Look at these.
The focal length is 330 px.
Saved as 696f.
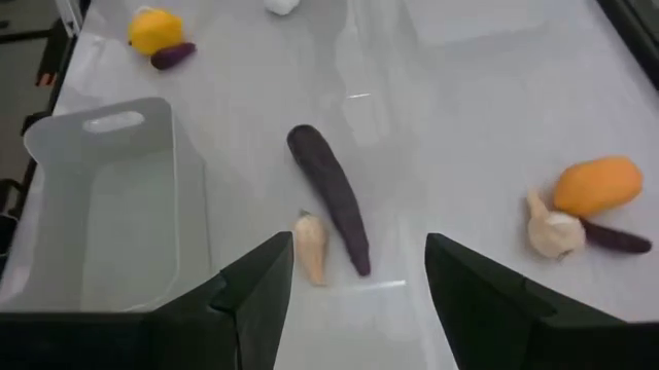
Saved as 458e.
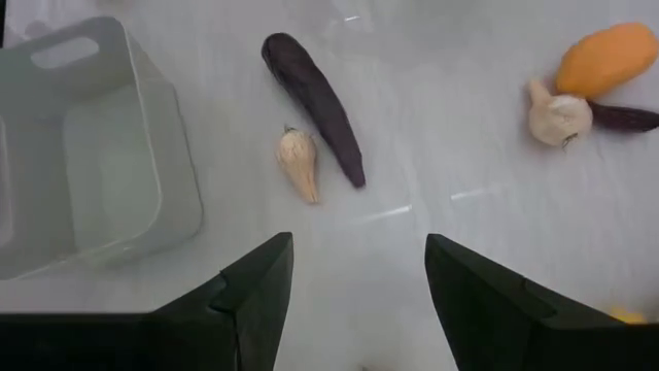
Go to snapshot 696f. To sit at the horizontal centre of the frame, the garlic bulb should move left.
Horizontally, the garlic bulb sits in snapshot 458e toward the right.
